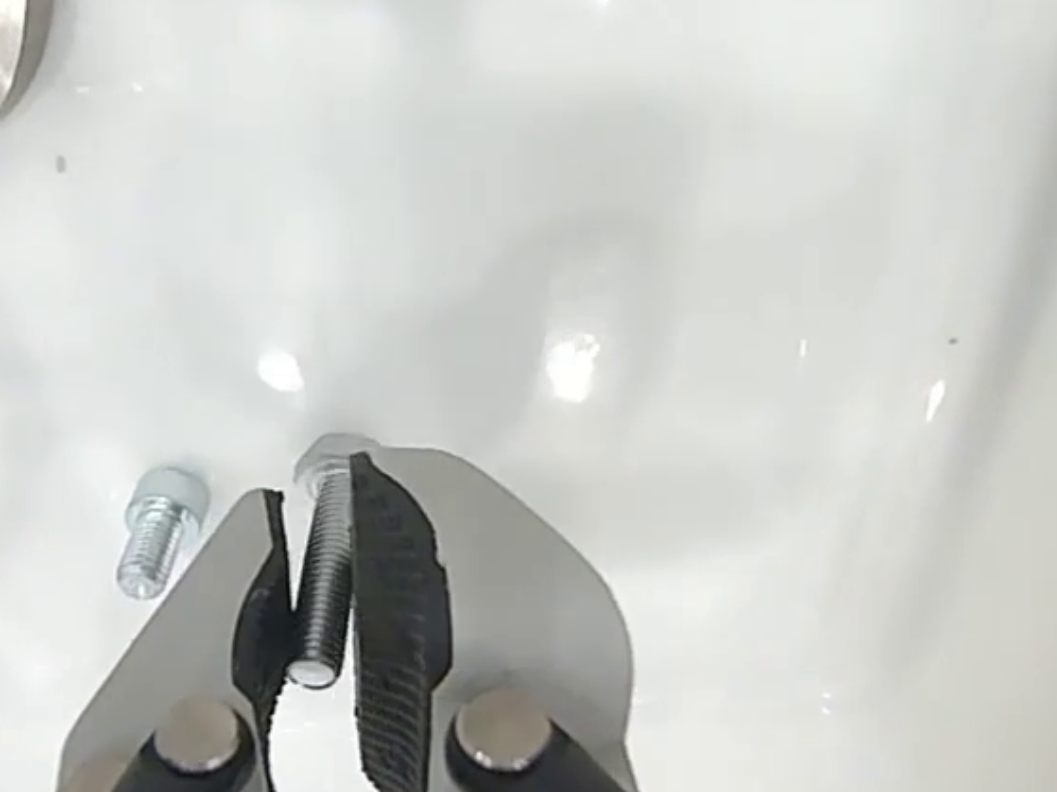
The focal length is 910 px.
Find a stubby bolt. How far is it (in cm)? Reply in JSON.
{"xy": [165, 509], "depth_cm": 14.8}
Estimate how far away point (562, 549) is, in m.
0.108
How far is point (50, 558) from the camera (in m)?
0.169
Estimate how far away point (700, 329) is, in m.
0.121
